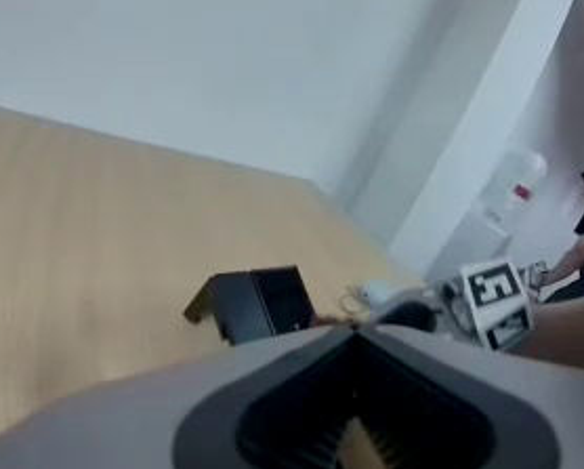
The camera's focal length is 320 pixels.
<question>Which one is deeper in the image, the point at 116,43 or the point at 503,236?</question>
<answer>point at 503,236</answer>
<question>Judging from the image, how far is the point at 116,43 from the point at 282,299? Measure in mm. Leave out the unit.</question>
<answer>673</answer>
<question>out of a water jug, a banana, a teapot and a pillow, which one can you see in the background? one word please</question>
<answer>jug</answer>
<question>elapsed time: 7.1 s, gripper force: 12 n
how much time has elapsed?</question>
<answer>7.1 seconds have elapsed.</answer>
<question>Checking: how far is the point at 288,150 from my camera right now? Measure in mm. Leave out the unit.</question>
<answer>1006</answer>
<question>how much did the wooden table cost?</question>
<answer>i can't tell what the table cost just from a photo.</answer>
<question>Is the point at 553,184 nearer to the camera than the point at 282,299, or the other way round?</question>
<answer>point at 282,299</answer>
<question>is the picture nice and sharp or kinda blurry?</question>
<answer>kinda blurry</answer>
